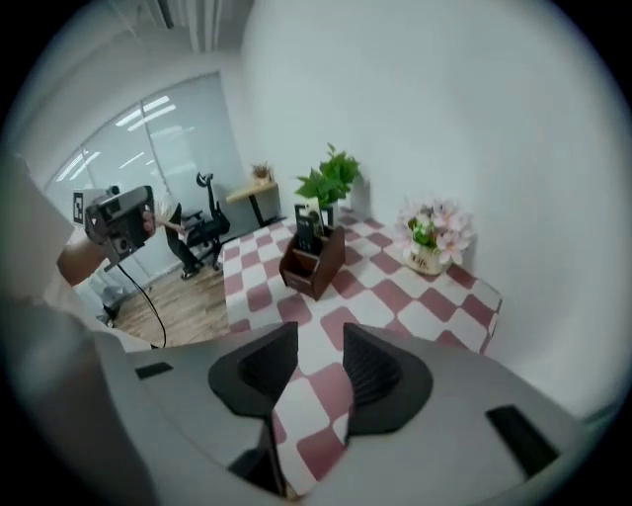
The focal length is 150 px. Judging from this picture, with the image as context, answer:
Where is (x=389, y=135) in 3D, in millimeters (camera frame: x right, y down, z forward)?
(208, -346, 355)

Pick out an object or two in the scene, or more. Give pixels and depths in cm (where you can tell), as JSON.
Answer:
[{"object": "organizer", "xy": [315, 265]}, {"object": "black remote control", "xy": [307, 233], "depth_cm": 33.9}]

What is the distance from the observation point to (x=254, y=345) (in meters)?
0.066

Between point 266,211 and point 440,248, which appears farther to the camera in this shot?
point 266,211

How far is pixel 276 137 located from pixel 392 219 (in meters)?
1.165

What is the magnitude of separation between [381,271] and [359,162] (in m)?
0.413

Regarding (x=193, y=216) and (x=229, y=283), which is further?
(x=193, y=216)

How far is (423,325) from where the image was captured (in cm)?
25.8

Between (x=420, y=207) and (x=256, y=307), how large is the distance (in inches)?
17.74

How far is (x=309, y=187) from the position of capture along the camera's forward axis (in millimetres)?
509

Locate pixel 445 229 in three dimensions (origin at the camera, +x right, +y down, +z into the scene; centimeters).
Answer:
(25.2, -4.5, 24.6)

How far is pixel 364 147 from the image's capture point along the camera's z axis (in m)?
0.454

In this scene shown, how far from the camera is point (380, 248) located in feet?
1.510

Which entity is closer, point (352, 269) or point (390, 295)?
point (390, 295)

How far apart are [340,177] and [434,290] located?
0.440 metres

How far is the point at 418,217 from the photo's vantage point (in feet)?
0.945

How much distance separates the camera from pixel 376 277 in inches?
14.81

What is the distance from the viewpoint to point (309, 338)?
27.6cm
